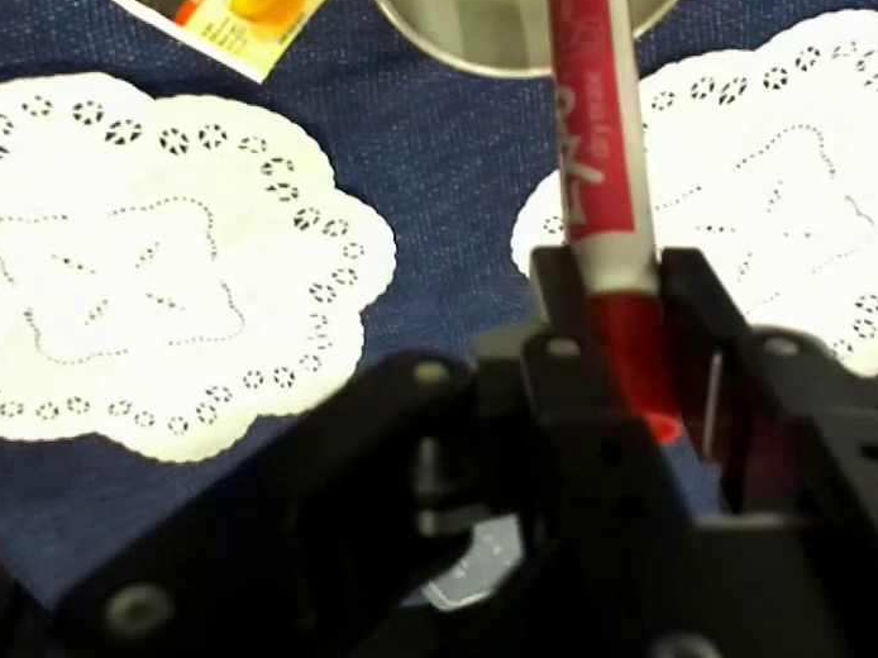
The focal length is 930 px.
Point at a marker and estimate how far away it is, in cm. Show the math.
Location: (597, 103)
Opposite edges: (562, 184), (644, 174)
Span in the image = sqrt((644 - 562)^2 + (184 - 174)^2) = 83 px
Actual span: about 1.5 cm
Distance = focal length * actual span / span in the image = 930 * 1.5 / 83 = 16.8 cm
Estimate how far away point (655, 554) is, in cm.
8.1
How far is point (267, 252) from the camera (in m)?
0.43
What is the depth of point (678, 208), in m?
0.45
